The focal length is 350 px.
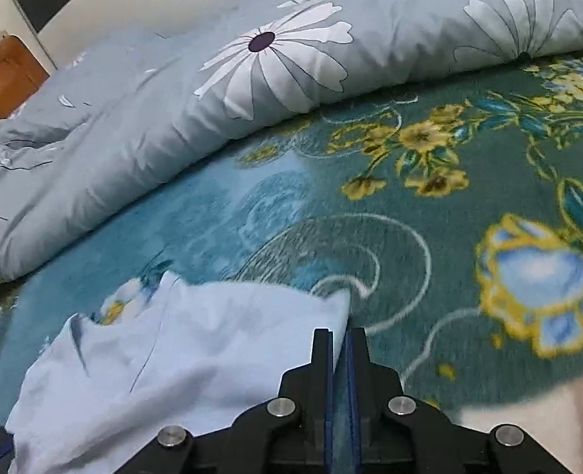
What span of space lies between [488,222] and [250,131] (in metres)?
0.260

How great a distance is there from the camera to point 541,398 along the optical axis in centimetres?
10.0

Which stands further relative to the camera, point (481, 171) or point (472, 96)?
point (472, 96)

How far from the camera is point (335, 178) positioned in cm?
26.6

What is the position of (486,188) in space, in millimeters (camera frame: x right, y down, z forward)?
(122, -32, 194)

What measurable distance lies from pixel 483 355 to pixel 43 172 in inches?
29.74

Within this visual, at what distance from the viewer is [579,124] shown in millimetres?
186

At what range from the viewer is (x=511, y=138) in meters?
0.209

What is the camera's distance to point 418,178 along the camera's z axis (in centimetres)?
22.7

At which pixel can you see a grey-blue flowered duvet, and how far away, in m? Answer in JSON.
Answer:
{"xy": [336, 46], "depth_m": 0.289}

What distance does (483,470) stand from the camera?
56 mm

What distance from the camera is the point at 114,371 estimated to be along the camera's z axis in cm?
24.3

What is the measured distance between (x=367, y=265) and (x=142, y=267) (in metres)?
0.223

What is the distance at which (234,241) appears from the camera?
273mm

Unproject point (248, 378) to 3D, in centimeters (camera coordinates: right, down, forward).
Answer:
(-2.3, 7.0, 16.5)

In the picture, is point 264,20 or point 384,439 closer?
point 384,439

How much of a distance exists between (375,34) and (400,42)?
0.025m

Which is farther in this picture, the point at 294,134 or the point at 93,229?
the point at 93,229
